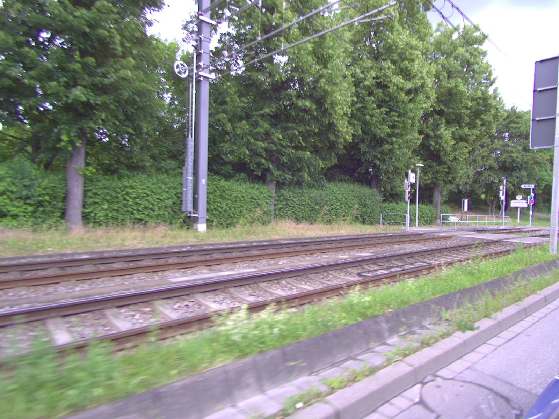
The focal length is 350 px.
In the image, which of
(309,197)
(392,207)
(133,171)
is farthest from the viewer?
(392,207)

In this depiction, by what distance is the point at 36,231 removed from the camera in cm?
1075

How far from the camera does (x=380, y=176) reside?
20584 millimetres

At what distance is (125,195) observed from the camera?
39.9 ft

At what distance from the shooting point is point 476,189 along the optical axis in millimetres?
47023

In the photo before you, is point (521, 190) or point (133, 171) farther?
point (521, 190)

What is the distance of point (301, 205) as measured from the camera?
1711 centimetres

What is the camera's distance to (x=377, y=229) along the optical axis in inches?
697

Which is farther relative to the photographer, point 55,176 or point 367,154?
point 367,154

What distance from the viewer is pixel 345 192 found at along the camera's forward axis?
18973mm

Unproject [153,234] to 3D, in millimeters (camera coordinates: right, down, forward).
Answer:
(-4233, 800, 11838)

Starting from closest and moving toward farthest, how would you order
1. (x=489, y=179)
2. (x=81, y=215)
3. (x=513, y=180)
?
(x=81, y=215) < (x=513, y=180) < (x=489, y=179)

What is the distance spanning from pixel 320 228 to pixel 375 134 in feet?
22.4

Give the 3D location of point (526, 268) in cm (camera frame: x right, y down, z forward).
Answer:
(473, 108, 655)

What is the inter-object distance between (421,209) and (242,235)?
17.0 metres

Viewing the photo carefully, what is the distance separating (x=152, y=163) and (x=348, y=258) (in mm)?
9279

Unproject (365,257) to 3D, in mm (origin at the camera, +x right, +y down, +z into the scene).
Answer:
(2208, 1184, 8856)

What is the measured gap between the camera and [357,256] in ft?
32.9

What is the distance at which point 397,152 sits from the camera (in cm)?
2011

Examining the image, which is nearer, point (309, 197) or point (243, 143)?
point (243, 143)

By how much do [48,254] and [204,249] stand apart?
3.66 metres

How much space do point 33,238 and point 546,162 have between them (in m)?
56.1

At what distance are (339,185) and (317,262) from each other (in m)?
11.0
